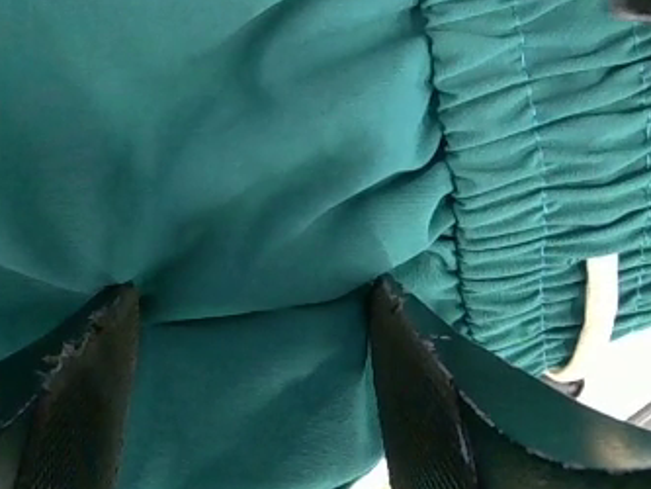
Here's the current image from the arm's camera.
Prompt: is the teal cloth at <18, 18> left of the jaws
Answer yes or no.
Response: yes

Prompt: Tell me how far into the scene the teal cloth at <18, 18> sits, measured from the camera. (in meters) Reply in plain English.
Response: 0.106 m or so.

